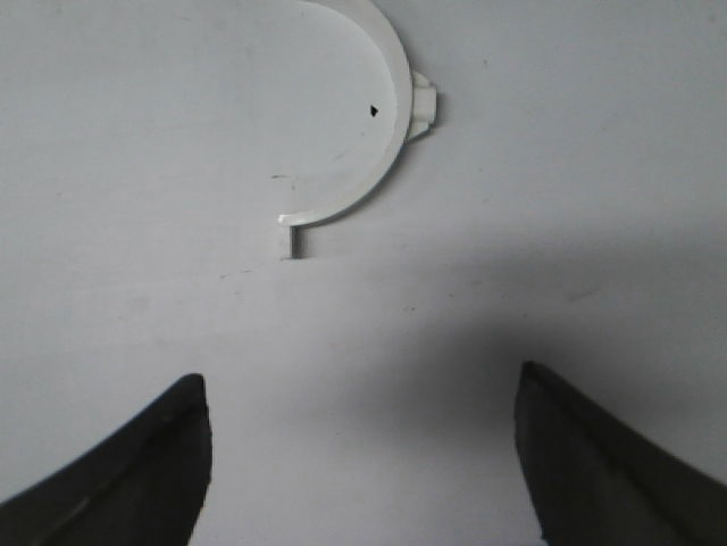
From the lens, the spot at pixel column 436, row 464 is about 28.1 centimeters away.
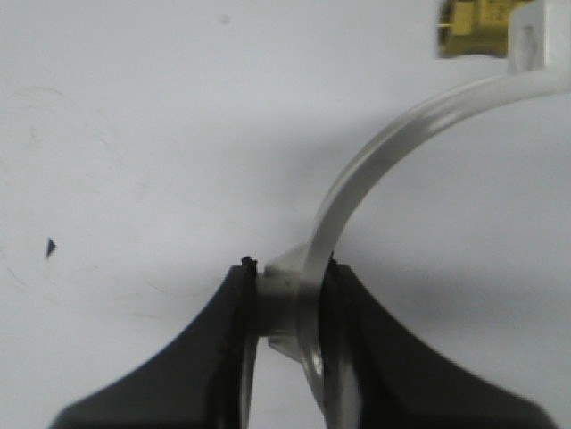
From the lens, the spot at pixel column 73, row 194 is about 21.5 centimeters away.
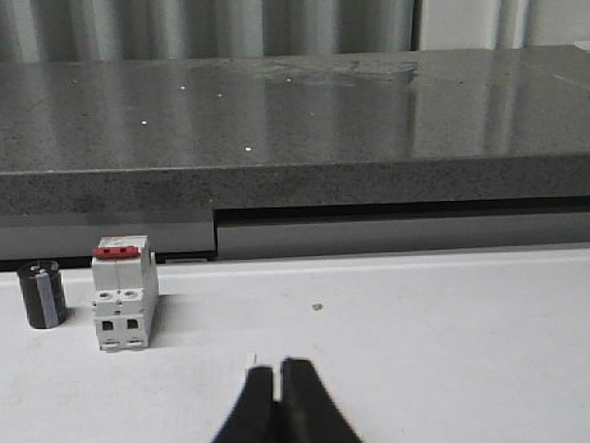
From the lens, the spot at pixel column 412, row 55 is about 108.6 centimeters away.
